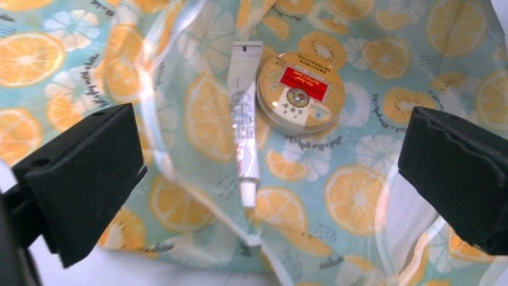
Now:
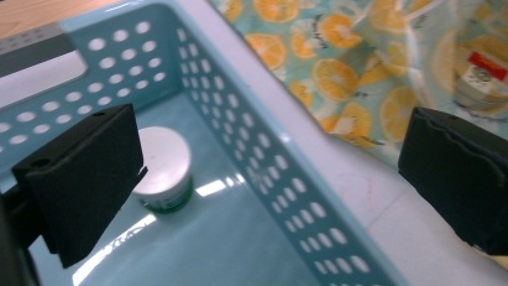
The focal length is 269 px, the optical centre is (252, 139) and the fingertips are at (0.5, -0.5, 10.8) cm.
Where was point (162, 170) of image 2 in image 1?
out of view
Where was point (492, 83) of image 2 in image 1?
[310, 107]
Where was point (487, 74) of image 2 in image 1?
[304, 96]
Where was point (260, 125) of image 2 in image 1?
out of view
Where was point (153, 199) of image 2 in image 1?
out of view
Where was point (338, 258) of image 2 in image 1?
out of view
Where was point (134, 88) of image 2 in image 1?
out of view
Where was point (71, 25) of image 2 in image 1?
out of view
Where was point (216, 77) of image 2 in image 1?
out of view
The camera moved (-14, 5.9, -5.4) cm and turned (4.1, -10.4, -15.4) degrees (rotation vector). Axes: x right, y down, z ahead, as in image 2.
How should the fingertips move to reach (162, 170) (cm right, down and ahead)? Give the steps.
Same point in image 1: out of view, so can't triangulate
Depth by eye ≈ 14.6 cm
Right of the camera = (x - centre x) × depth / focal length = (162 - 252) × 14.6 / 269 = -4.9 cm
Down from the camera = (y - centre y) × depth / focal length = (170 - 139) × 14.6 / 269 = 1.7 cm
From the fingertips = (right, down, depth) - fingertips = (-4.9, 1.7, 14.6) - (0.5, -0.5, 10.8) = (-5.4, 2.2, 3.8) cm
Between the fingers? no
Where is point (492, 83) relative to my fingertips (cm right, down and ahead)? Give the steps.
Same point in image 1: (310, 107)
Lens distortion: small
Corrected for the turn = (310, 107) rotated by (-4.1, 10.4, 15.4) degrees = (367, 149)
Parallax in x = 367 - 492 = -125 px
Pixels from centre = 367 - 252 = 115 px
Depth = (focal length × move right - pixels from centre × move ahead) / parallax = (269 × (-14) - 115 × (-5.4)) / (-125) = (-3766 - (-621)) / (-125) = -3145 / (-125) = 25.2 cm
Right of the camera ≈ 22.8 cm
Down from the camera ≈ -5.3 cm
From the fingertips = (right, down, depth) - fingertips = (22.8, -5.3, 25.2) - (0.5, -0.5, 10.8) = (22.3, -4.8, 14.4) cm
Between the fingers? no
